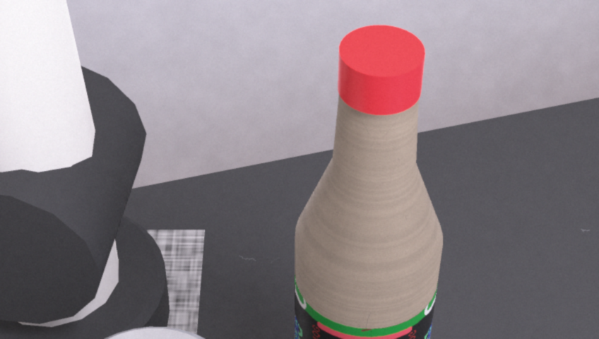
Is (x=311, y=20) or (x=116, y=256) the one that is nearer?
(x=116, y=256)

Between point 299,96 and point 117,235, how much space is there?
0.52 meters

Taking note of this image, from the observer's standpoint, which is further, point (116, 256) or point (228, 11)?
point (228, 11)

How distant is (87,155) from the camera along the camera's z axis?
493 mm

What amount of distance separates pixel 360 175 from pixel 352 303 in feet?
0.19

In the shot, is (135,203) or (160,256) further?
(135,203)

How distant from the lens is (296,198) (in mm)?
657

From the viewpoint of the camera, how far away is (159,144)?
1069 mm

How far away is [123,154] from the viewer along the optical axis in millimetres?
520

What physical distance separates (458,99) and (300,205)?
0.53 m

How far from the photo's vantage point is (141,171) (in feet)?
3.56

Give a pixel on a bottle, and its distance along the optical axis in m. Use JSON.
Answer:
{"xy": [371, 204], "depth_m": 0.408}

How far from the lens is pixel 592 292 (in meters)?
0.60

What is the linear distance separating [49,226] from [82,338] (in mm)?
88

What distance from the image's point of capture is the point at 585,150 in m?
0.69

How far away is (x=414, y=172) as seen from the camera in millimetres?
414

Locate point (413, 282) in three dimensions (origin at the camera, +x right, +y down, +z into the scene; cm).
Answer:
(4.4, 4.4, 42.7)

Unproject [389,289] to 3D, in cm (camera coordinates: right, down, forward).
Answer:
(3.5, 4.6, 42.3)
